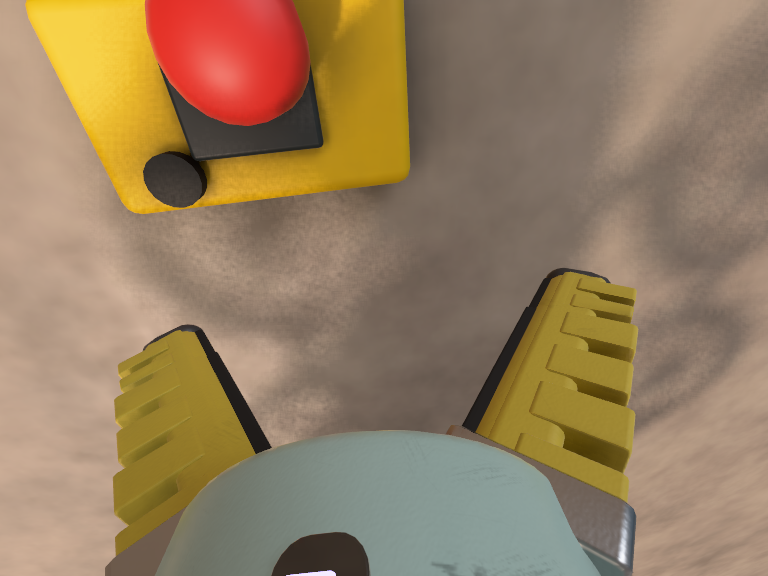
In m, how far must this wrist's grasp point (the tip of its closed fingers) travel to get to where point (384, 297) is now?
0.249

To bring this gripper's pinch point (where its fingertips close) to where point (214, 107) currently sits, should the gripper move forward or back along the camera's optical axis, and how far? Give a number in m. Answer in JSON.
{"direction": "forward", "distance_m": 0.041}

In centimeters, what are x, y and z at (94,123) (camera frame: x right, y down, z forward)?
(-18.6, -10.6, 21.0)

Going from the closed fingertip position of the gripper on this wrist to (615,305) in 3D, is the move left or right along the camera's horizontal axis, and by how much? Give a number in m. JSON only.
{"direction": "right", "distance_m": 0.062}

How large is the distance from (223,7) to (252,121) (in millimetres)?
45

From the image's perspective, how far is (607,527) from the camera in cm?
4.3

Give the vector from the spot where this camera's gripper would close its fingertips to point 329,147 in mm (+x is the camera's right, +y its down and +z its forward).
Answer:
(-36, -118, 121)

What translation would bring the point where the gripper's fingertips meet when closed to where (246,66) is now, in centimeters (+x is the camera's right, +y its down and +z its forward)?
(-5.9, -11.5, 3.0)

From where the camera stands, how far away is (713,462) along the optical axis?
71.4 centimetres

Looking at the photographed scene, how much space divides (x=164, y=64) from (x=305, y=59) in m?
0.063

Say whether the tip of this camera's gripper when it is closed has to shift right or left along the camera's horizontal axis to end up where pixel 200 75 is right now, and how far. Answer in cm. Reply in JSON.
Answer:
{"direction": "left", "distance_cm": 8.0}

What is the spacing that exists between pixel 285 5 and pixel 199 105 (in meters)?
0.061

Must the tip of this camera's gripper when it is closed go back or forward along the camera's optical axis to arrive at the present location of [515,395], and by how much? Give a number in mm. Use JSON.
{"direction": "back", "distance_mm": 52}

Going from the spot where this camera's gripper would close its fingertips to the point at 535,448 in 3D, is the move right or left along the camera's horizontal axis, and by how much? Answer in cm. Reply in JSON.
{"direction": "right", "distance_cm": 2.9}

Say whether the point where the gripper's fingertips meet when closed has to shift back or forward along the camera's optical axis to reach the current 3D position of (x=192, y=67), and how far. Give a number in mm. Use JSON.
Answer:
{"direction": "forward", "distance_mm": 29}

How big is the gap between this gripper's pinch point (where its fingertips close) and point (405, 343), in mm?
294

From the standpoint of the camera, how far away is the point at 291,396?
42.2 centimetres

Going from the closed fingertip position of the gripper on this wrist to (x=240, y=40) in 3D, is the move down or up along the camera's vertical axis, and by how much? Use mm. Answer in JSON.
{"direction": "up", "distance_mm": 123}

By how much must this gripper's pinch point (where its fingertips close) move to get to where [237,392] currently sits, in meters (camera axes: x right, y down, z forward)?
(-0.034, 0.010, -0.035)

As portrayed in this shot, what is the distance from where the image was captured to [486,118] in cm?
28.7
